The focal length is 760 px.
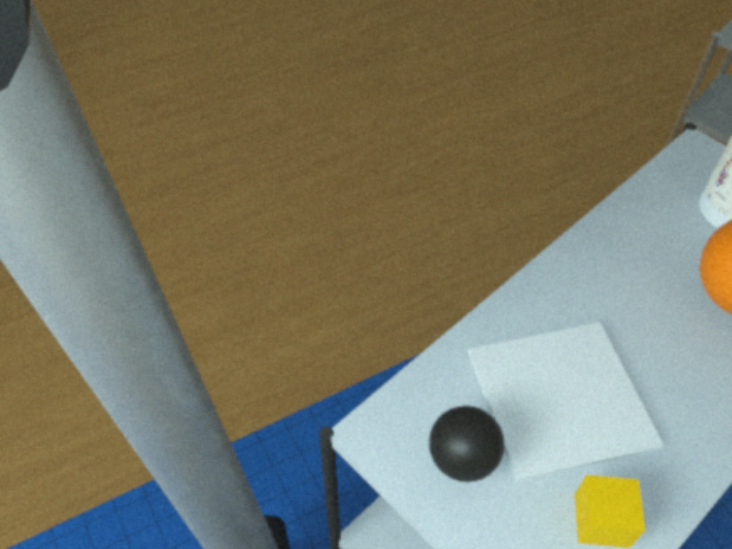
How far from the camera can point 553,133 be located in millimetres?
2367

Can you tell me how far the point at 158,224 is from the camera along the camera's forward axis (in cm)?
212.8

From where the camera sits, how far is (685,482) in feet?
1.605

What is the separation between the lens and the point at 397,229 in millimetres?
2120

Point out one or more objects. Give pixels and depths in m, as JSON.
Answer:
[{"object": "cube", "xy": [608, 511], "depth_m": 0.445}, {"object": "ball", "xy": [465, 444], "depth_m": 0.456}, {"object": "tile", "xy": [563, 402], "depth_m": 0.519}]

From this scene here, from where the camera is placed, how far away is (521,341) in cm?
54.9

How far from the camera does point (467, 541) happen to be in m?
0.464
